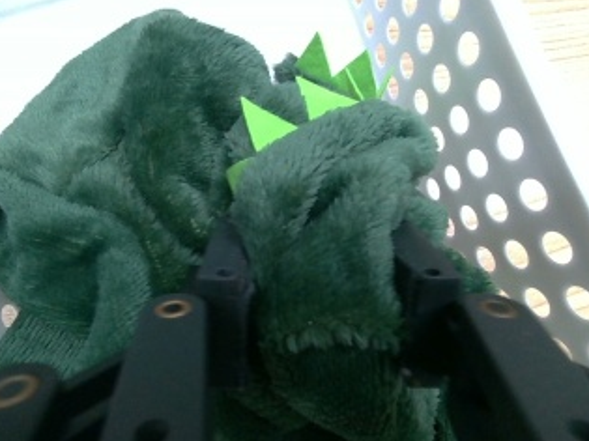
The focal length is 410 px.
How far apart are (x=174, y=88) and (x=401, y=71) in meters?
0.081

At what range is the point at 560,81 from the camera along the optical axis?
0.182m

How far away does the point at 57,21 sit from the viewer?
0.539ft

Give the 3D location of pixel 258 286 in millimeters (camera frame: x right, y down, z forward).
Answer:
(-7, 13, 79)

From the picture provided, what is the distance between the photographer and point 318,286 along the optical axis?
7.7cm

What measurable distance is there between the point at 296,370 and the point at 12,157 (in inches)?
3.74

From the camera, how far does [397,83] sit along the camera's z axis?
0.496 feet

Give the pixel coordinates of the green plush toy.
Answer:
(152, 184)

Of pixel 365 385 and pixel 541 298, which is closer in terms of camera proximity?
pixel 365 385

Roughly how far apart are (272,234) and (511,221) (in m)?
0.074

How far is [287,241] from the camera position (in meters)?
0.079

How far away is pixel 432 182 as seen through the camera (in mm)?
147

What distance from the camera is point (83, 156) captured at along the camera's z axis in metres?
0.111

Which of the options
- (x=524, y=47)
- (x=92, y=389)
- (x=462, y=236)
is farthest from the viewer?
(x=462, y=236)

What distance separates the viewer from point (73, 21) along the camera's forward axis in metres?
0.165

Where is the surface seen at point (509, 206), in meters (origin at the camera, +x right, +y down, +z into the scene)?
(0.059, -0.004, 0.115)

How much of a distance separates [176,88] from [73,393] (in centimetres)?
8.1

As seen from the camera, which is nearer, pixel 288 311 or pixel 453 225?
pixel 288 311
